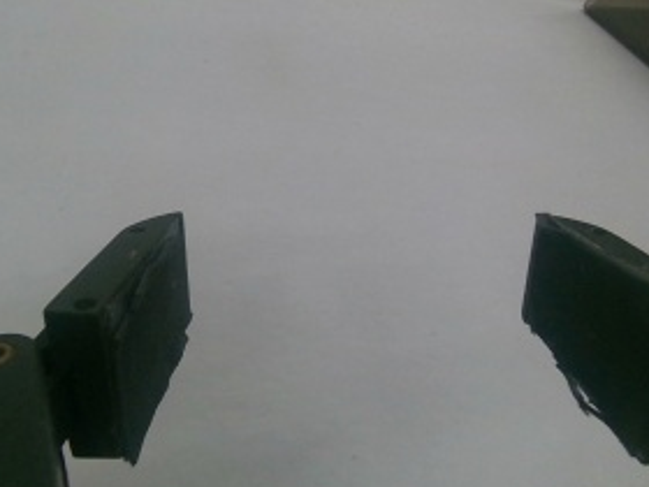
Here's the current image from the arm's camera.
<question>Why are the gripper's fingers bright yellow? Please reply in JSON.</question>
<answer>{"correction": "The gripper's fingers aren't bright yellow; they are very dark, close to black with a greenish tint."}</answer>
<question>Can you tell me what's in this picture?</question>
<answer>Two dark, worn gripper fingers are held apart over a plain pale surface, with a bit of a dark object showing in one upper corner.</answer>
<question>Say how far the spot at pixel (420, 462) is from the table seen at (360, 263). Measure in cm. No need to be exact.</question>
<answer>7cm.</answer>
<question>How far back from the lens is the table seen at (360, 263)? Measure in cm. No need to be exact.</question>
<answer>19cm.</answer>
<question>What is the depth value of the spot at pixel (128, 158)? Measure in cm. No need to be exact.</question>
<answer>20cm.</answer>
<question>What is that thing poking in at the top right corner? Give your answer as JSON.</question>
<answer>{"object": "unclear", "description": "a dark, brownish-grey object with a pointed corner, mostly cut off by the edge of the picture"}</answer>
